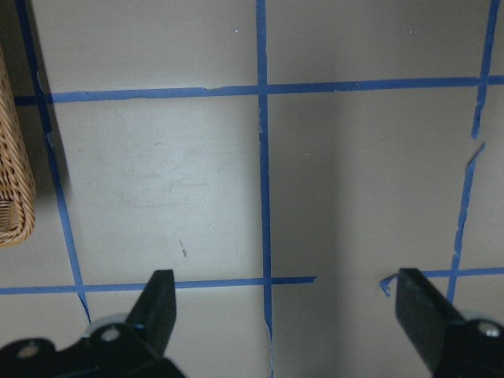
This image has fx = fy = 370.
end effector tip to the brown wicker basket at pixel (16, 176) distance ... 32 centimetres.
